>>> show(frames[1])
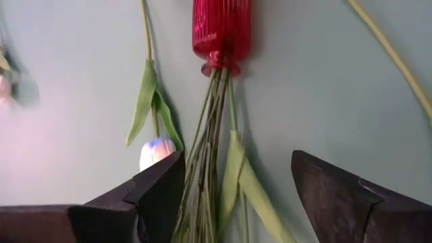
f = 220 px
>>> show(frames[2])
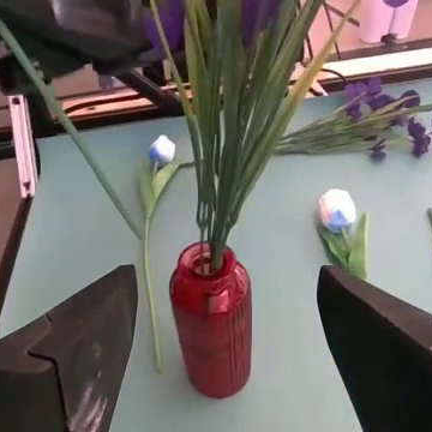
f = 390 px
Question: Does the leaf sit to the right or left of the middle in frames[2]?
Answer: right

